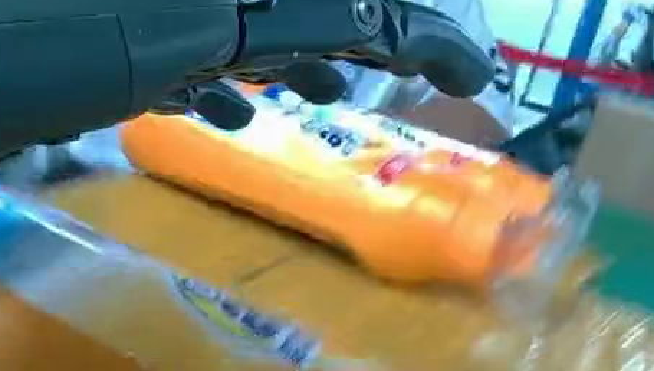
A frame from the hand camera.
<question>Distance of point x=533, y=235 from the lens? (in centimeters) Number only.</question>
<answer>32.0</answer>
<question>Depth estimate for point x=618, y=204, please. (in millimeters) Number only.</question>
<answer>694</answer>
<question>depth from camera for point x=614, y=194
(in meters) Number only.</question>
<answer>0.693</answer>
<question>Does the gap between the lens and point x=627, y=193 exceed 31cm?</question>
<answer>yes</answer>
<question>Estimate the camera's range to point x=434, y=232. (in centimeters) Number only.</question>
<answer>32.9</answer>
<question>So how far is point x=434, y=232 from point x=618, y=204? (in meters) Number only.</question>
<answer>0.451</answer>
